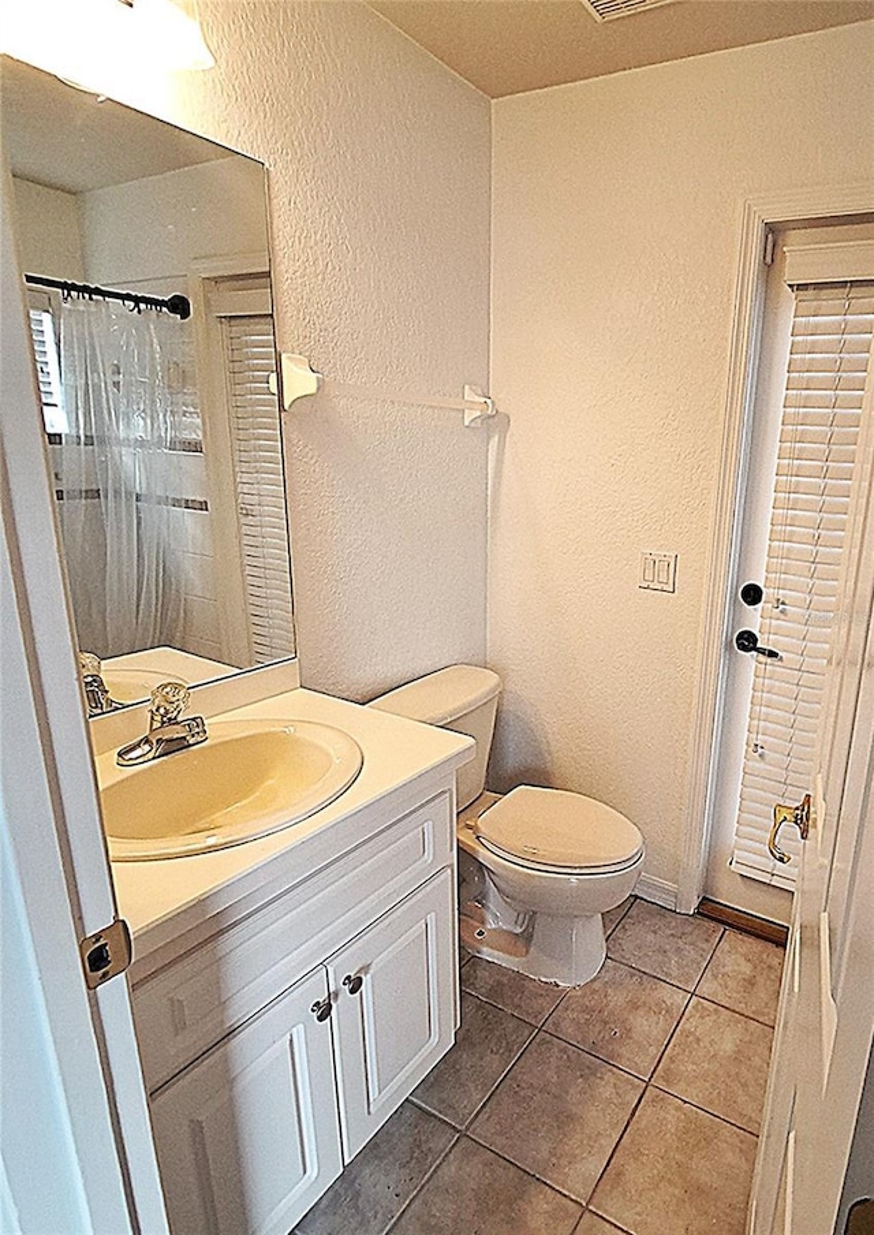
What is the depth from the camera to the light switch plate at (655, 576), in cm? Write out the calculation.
Opposite edges: (658, 552), (658, 592)
Real span across the line of sight: about 11.5 cm
Apparent span = 592 - 552 = 40 px
Focal length: about 740 px
Distance from the camera = focal length * real span / apparent span = 740 * 11.5 / 40 = 212.8 cm
